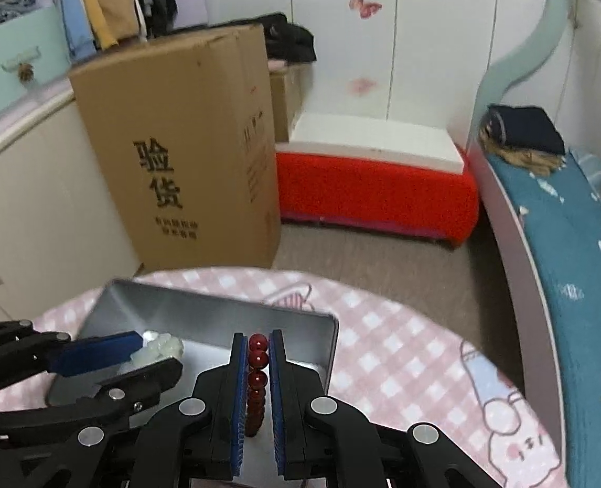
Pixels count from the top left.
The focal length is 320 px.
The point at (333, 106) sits 52.0 in from the camera.
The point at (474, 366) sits 8.2 in from the camera.
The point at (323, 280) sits 10.5 in from the camera.
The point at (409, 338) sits 8.9 in from the camera.
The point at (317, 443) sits 2.7 in from the camera.
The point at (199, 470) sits 2.4 in from the camera.
